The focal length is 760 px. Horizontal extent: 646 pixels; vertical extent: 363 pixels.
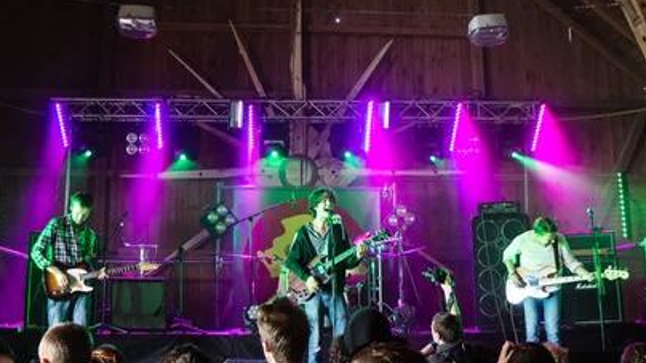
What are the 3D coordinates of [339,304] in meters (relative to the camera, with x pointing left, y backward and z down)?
(-0.14, -6.33, 1.02)

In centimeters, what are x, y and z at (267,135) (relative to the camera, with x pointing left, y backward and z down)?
(86, -1191, -73)

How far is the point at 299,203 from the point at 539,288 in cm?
496

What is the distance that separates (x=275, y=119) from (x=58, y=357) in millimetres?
9060

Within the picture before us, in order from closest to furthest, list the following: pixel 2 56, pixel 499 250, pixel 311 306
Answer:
1. pixel 311 306
2. pixel 499 250
3. pixel 2 56

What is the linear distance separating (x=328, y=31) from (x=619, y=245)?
5.71m

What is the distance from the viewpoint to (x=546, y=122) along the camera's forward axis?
500 inches

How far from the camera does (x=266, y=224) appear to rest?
38.9ft

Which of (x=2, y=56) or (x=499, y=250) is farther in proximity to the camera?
(x=2, y=56)

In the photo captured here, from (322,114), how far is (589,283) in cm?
490

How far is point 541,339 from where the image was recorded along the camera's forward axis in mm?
8368

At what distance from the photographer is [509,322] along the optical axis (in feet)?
33.0

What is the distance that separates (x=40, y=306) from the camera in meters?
9.18

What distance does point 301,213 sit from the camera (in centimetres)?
1190

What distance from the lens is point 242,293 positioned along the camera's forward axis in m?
11.6

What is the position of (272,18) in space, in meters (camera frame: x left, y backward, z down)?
(0.84, -12.69, -2.72)

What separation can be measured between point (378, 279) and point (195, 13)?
534 centimetres

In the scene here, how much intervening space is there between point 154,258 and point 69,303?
4.82m

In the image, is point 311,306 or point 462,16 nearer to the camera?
point 311,306

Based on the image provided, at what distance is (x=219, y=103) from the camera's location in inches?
456

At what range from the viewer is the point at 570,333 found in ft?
27.4

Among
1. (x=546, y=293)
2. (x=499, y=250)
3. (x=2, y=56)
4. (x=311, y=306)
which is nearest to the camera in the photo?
(x=311, y=306)

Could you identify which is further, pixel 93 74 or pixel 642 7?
pixel 93 74
